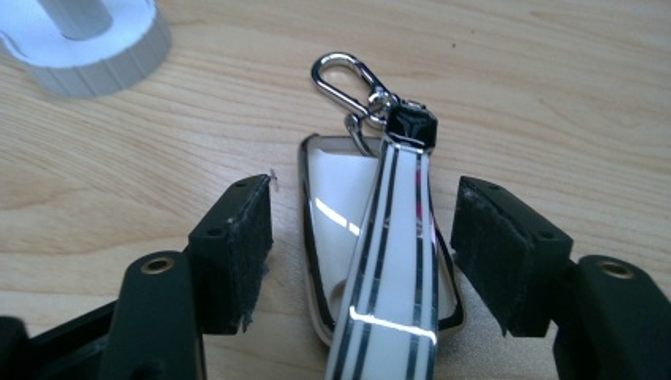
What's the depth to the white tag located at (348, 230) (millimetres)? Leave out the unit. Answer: 102
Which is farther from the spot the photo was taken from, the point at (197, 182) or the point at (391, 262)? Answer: point at (197, 182)
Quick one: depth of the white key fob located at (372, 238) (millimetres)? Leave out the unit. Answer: 75
